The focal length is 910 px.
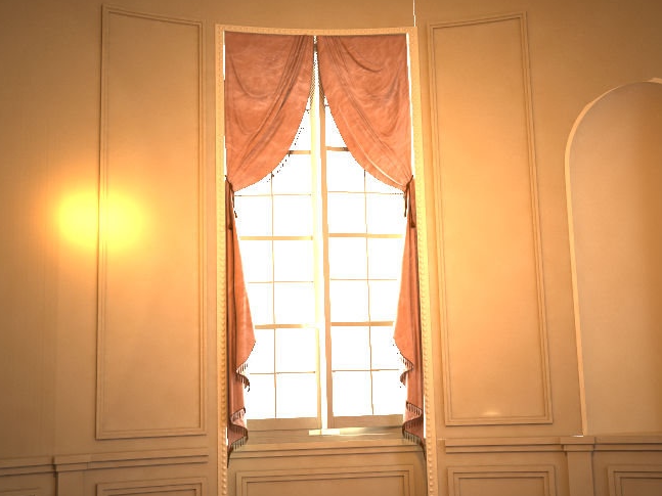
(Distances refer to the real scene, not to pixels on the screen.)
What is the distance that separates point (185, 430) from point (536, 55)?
135 inches

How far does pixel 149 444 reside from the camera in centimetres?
572

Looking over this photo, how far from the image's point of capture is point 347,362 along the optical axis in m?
6.21

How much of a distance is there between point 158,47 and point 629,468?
4.10 meters

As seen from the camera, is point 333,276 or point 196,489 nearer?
point 196,489

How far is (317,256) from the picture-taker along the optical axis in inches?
251

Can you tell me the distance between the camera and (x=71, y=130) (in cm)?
580

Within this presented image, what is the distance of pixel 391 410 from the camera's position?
6.23 metres

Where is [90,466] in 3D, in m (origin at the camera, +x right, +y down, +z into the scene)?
(-1.45, 1.32, 5.51)

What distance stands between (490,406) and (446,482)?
572mm

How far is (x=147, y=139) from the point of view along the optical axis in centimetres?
603

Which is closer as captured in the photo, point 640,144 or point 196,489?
point 196,489

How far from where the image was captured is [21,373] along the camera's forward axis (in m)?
5.40

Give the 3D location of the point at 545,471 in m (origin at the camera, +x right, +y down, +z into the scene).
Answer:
(1.37, 1.43, 5.76)

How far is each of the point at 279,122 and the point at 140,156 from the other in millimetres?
984

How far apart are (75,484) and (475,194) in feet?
10.4

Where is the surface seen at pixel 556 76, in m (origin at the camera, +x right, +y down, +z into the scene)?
(1.53, -1.17, 6.12)

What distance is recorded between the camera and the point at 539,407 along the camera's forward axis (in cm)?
585

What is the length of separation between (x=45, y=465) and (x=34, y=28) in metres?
2.70

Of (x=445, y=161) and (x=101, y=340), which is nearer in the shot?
(x=101, y=340)

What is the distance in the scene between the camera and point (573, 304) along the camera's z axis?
5858 millimetres
